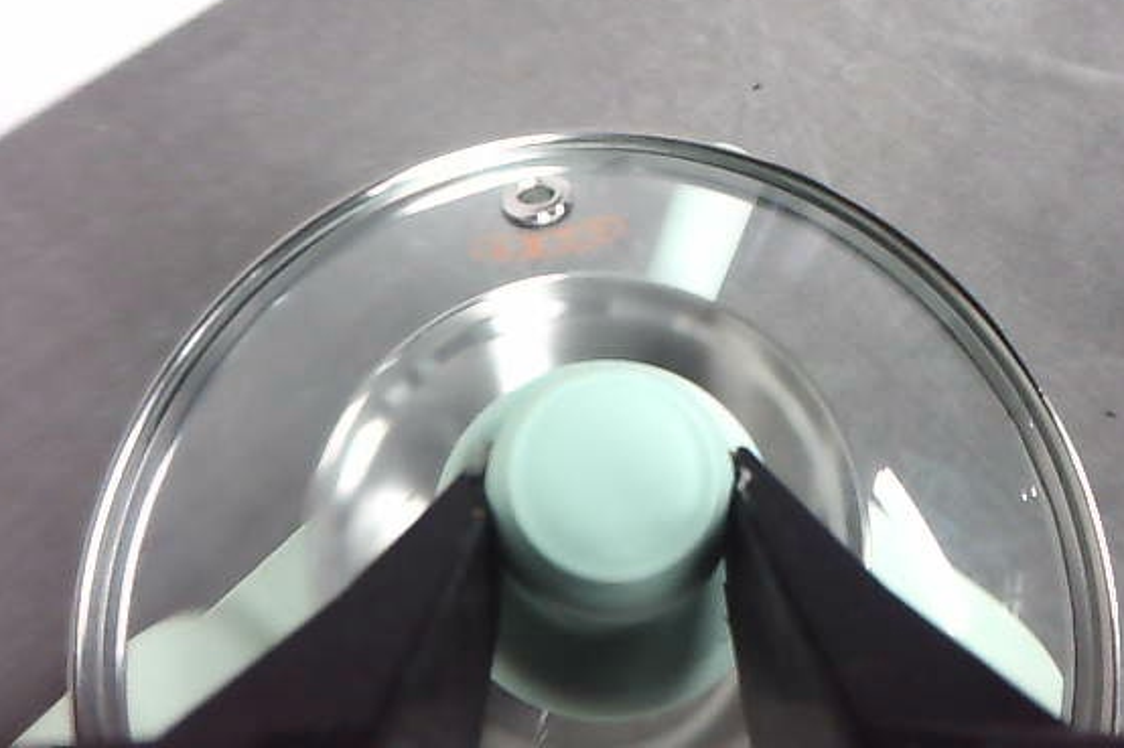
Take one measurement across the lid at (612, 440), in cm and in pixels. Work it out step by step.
Physical size ~ 15.3 cm
Edges: (126, 436), (1067, 444)
Size in pixels = sqrt((1067 - 126)**2 + (444 - 436)**2) = 941 px
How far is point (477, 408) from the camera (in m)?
0.170
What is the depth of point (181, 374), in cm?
15.2
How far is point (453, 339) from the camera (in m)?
0.176
